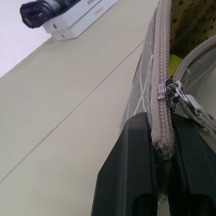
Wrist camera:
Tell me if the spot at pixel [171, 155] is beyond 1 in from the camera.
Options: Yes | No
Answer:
Yes
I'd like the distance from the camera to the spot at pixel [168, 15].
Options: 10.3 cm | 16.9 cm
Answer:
10.3 cm
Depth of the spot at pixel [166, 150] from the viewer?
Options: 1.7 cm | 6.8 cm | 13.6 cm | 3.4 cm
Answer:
6.8 cm
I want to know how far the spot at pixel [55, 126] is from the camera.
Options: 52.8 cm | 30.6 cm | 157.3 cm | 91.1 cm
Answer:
30.6 cm
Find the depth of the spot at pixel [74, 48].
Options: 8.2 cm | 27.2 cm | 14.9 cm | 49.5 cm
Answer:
49.5 cm
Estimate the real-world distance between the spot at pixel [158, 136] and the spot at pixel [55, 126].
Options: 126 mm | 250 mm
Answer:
250 mm
